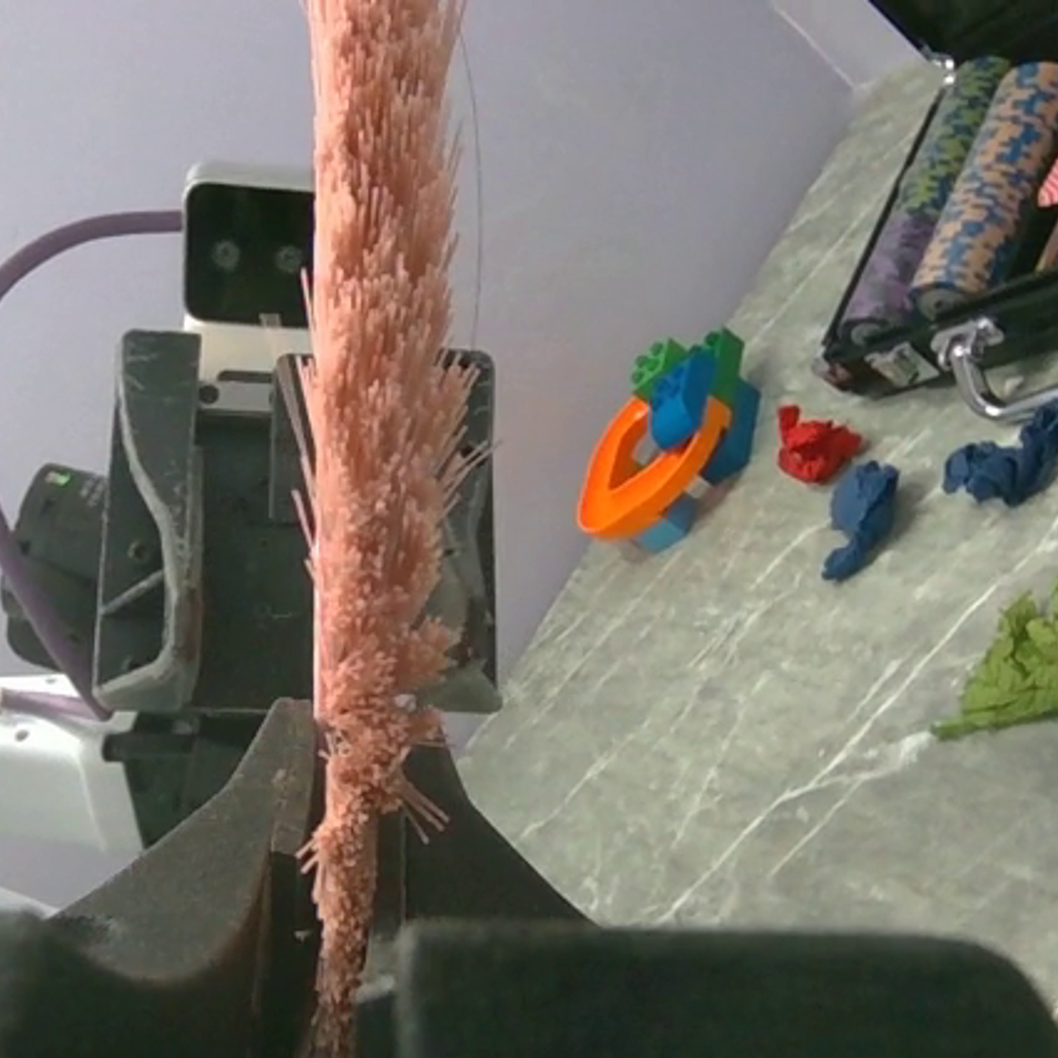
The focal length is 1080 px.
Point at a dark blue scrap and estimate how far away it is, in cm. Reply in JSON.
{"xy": [860, 504], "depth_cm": 51.0}
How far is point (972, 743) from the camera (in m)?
0.404
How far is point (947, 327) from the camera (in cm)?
48.8
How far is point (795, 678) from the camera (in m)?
0.514
